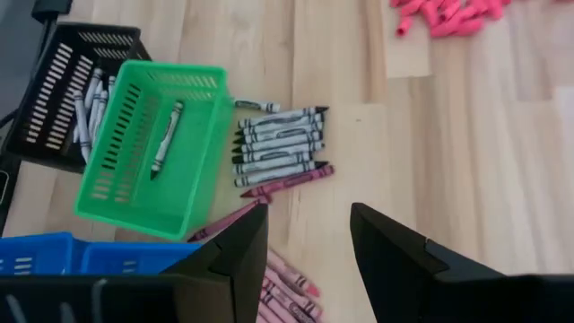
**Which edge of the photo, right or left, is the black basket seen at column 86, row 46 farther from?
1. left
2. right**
2

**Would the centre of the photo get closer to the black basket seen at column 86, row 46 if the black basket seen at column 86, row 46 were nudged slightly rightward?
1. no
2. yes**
2

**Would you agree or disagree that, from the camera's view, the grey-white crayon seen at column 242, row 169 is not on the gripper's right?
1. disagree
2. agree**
2

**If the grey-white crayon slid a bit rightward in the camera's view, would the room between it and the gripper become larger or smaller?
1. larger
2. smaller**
2

